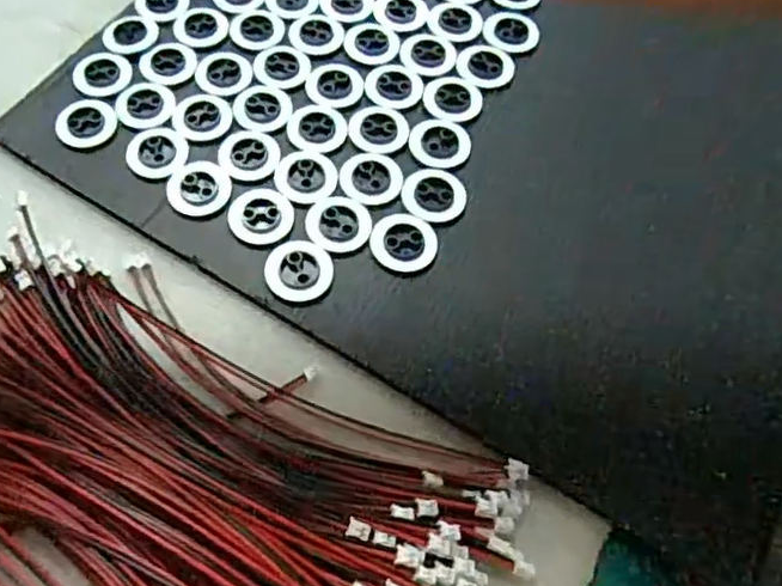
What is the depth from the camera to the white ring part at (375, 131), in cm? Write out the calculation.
Opposite edges: (348, 130), (409, 130)
True size across the line of sight: about 2.9 cm
Size in the image = 409 - 348 = 61 px
Focal length: about 720 px
Distance from the camera = focal length * true size / size in the image = 720 * 2.9 / 61 = 34.2 cm
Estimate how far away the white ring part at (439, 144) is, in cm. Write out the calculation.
Opposite edges: (407, 144), (471, 144)
True size across the line of sight: about 3.0 cm
Size in the image = 471 - 407 = 64 px
Distance from the camera = focal length * true size / size in the image = 720 * 3.0 / 64 = 33.8 cm
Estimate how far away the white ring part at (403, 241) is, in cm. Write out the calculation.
Opposite edges: (369, 245), (438, 245)
True size across the line of sight: about 3.0 cm
Size in the image = 438 - 369 = 69 px
Distance from the camera = focal length * true size / size in the image = 720 * 3.0 / 69 = 31.3 cm
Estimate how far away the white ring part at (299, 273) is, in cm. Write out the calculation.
Opposite edges: (263, 273), (334, 273)
True size across the line of sight: about 3.0 cm
Size in the image = 334 - 263 = 71 px
Distance from the camera = focal length * true size / size in the image = 720 * 3.0 / 71 = 30.4 cm
